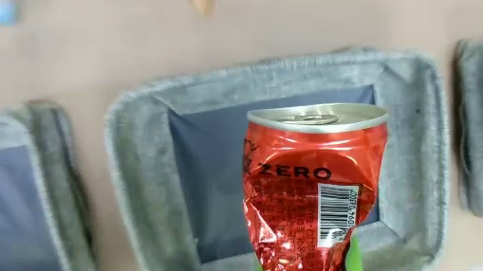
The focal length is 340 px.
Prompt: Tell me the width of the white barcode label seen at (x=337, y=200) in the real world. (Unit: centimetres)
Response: 1.3 centimetres

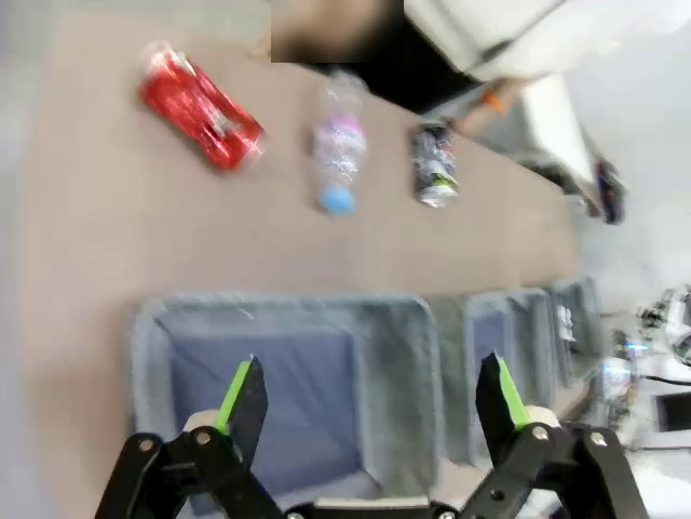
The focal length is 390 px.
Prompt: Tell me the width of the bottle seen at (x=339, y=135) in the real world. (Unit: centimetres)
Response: 5.7 centimetres

